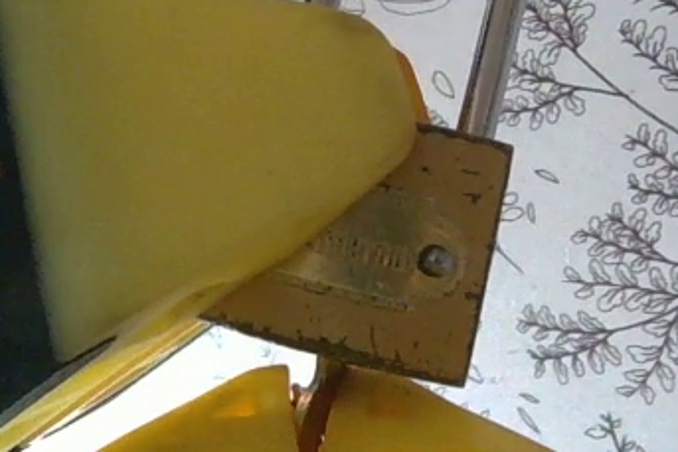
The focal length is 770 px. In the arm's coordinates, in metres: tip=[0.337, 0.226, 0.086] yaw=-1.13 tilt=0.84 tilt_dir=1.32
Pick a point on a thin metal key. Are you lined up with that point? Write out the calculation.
Thin metal key: pixel (321, 401)
Spot straight below the gripper: (558, 311)
Gap right in the image ~ 0.009 m (measured in the arm's xy plane; from this camera angle, the point appears left of the landing spot)
Gap up in the image ~ 0.006 m (measured in the arm's xy plane; from this camera angle, the point appears below the landing spot)
Image right, in the arm's axes = (cos(yaw), sin(yaw)) = (cos(-1.13), sin(-1.13)) = (0.427, -0.904)
Image up, in the arm's axes = (-sin(yaw), cos(yaw)) = (0.904, 0.427)
Move = gap right * image right + gap up * image up = 0.009 * (0.427, -0.904) + 0.006 * (0.904, 0.427) = (0.009, -0.006) m
New position = tip + move = (0.337, 0.226) + (0.009, -0.006) = (0.346, 0.220) m
Length of the move = sqrt(0.009**2 + (-0.006)**2) = 0.011 m
Lined up (within 0.02 m)? 0.011 < 0.02, so yes
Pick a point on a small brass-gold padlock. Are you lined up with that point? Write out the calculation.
Small brass-gold padlock: pixel (386, 271)
Spot straight below the gripper: (558, 311)
Gap right in the image ~ 0.017 m (measured in the arm's xy plane; from this camera angle, the point appears left of the landing spot)
Gap up in the image ~ 0.019 m
Image right, in the arm's axes = (cos(yaw), sin(yaw)) = (cos(-1.13), sin(-1.13)) = (0.427, -0.904)
Image up, in the arm's axes = (-sin(yaw), cos(yaw)) = (0.904, 0.427)
Move = gap right * image right + gap up * image up = 0.017 * (0.427, -0.904) + 0.019 * (0.904, 0.427) = (0.024, -0.007) m
New position = tip + move = (0.337, 0.226) + (0.024, -0.007) = (0.361, 0.219) m
Length of the move = sqrt(0.024**2 + (-0.007)**2) = 0.025 m
Lined up (within 0.02 m)? 0.025 >= 0.02, so no
